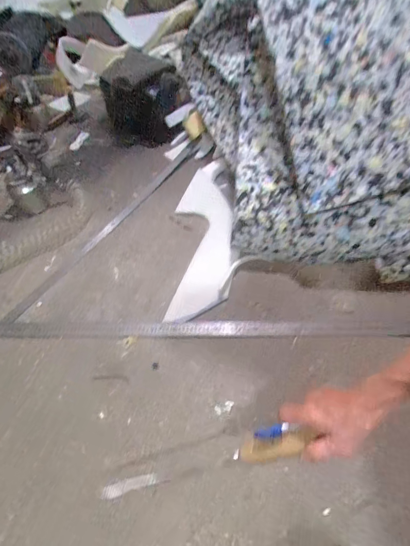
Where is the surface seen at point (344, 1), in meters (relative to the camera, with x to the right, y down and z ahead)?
(0.329, -0.641, 0.743)

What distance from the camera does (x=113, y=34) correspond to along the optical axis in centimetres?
164.7

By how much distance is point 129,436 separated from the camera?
0.65m

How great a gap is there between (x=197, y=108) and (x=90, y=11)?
1025 mm

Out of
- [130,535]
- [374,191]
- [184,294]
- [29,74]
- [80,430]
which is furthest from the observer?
[29,74]

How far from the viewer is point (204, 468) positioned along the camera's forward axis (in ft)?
2.02

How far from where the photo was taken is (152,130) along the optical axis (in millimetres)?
1249

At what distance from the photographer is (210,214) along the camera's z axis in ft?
3.32

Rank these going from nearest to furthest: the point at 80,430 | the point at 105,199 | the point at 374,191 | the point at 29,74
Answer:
1. the point at 80,430
2. the point at 374,191
3. the point at 105,199
4. the point at 29,74

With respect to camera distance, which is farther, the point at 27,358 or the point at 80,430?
the point at 27,358

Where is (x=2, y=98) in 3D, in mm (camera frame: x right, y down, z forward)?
(-843, -727, 1309)

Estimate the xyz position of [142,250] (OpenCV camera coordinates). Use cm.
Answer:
(-19.4, -7.0, 98.3)

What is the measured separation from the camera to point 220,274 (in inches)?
38.19

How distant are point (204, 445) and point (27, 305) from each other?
1.949ft

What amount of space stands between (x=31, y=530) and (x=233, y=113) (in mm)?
1166

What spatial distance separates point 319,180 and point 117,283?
1.958 feet

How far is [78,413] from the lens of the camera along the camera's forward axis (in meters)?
0.68

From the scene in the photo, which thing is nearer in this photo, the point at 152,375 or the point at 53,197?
the point at 152,375

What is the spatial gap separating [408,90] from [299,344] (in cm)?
61.3

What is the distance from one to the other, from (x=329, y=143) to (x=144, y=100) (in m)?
0.79

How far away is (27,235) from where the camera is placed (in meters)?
0.94

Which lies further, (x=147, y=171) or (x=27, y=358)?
(x=147, y=171)

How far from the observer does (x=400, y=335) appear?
30.13 inches
